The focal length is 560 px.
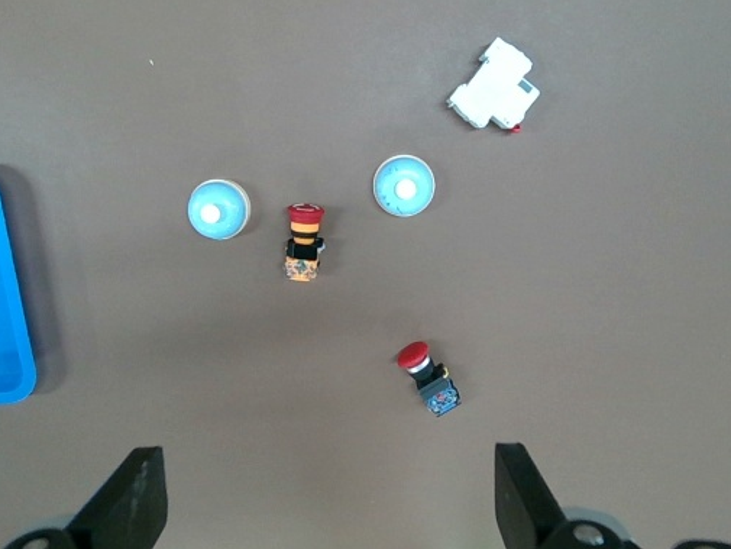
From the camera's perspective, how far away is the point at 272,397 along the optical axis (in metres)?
0.651

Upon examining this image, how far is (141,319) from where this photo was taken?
632 millimetres

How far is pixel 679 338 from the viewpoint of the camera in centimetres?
62.1

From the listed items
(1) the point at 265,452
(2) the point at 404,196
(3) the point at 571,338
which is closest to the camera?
(2) the point at 404,196

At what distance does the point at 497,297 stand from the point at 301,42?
0.338 m

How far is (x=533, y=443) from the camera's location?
2.155 ft

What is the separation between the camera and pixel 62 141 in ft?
1.920

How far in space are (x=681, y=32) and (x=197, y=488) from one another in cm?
73.1

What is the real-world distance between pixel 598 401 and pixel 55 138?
26.12 inches

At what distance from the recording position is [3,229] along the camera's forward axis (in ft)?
1.896

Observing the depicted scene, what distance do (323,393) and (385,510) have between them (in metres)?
0.168

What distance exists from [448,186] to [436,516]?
396 millimetres

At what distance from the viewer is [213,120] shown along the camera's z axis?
0.577m

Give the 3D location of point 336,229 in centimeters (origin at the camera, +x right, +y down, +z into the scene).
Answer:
(-3.1, -4.9, 60.3)

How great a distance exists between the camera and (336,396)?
0.649 metres

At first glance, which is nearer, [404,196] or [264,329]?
[404,196]

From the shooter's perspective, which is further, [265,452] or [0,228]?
[265,452]

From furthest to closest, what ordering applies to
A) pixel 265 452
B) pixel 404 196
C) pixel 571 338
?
pixel 265 452, pixel 571 338, pixel 404 196

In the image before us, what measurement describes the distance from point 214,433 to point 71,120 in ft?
1.253

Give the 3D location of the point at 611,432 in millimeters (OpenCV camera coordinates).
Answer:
(284, 182, 651)

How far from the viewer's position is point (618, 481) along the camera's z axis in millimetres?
666

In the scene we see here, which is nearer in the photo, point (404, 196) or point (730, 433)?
point (404, 196)

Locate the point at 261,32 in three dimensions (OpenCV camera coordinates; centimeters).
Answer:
(-10.5, -24.4, 55.4)
